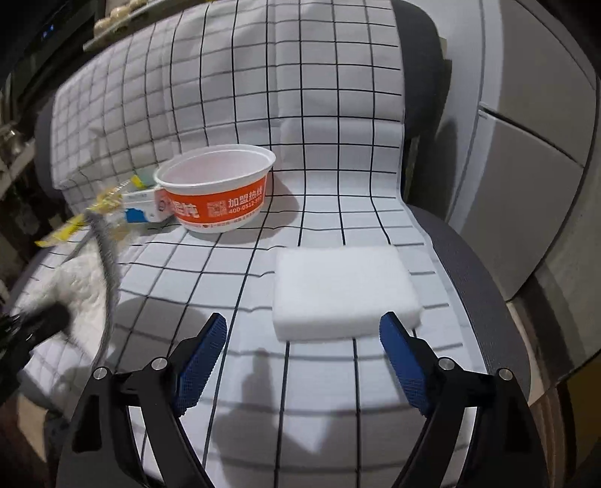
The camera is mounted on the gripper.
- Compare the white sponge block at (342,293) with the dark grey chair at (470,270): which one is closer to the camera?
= white sponge block
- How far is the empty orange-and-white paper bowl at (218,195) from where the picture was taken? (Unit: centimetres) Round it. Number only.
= 21
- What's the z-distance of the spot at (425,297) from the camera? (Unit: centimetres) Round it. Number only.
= 17
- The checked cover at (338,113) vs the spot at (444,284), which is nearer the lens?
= spot at (444,284)
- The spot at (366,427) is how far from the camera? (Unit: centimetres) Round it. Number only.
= 11
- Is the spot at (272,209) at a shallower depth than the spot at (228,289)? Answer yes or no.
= no
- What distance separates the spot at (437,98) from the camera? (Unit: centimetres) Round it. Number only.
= 23
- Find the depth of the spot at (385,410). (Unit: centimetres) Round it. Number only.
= 11
